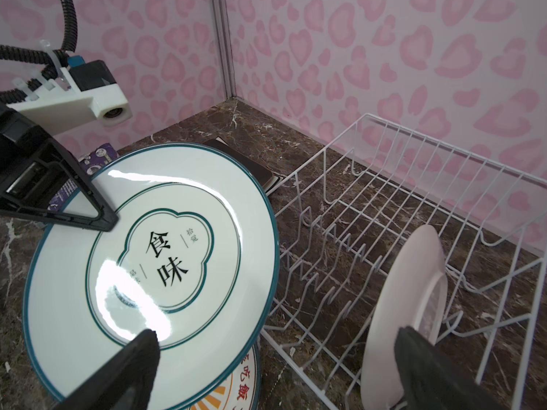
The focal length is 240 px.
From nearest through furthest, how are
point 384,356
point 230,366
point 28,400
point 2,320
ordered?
point 230,366 < point 384,356 < point 28,400 < point 2,320

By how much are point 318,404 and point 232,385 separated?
0.107 meters

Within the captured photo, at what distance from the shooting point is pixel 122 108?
24.3 cm

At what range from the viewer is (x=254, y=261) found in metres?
0.188

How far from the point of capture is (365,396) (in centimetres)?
22.0

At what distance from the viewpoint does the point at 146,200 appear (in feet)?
0.740

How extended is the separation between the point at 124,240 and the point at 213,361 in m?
0.125

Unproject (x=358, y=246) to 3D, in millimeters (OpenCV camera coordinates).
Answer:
(155, 70, 443)

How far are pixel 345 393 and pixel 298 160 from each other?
443 mm

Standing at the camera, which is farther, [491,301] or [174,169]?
[491,301]

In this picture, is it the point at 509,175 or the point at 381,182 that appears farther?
the point at 381,182

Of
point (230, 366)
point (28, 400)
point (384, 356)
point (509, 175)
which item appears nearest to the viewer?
point (230, 366)

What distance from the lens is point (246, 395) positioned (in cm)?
29.0

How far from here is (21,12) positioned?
0.470 m

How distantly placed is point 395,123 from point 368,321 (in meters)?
0.358

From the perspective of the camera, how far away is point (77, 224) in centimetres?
20.7

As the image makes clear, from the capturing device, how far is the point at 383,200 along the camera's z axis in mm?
516

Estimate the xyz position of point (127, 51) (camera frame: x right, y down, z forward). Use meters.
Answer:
(-0.371, -0.366, 0.615)

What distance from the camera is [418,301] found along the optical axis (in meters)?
0.231

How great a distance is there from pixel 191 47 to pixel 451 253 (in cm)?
81.2

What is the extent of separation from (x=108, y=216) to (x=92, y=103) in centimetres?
9.8

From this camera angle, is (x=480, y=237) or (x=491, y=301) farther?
(x=480, y=237)

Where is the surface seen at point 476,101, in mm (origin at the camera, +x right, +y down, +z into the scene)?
(347, -166, 412)
